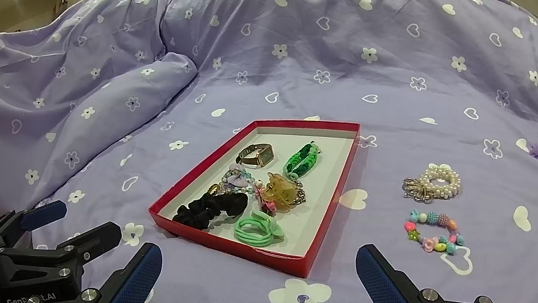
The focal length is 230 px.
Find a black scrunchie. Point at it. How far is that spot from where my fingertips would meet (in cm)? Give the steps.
Where the fingertips would meet: at (259, 241), depth ≈ 12.9 cm
Black scrunchie: at (209, 207), depth ≈ 27.2 cm
Ahead = object depth − fingertip depth = 27.2 − 12.9 = 14.3 cm
Right of the fingertips ≈ -5.8 cm
Down from the fingertips ≈ 0.0 cm
Total distance = √(ahead² + right² + down²) = √(14.3² + (-5.8)² + 0.0²) = 15.4 cm
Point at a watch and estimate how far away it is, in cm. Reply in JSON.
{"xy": [263, 152], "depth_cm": 36.5}
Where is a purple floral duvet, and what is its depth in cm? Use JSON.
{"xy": [95, 109], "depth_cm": 53.1}
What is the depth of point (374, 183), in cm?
27.2
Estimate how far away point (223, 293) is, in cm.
16.4
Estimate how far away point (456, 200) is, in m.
0.20
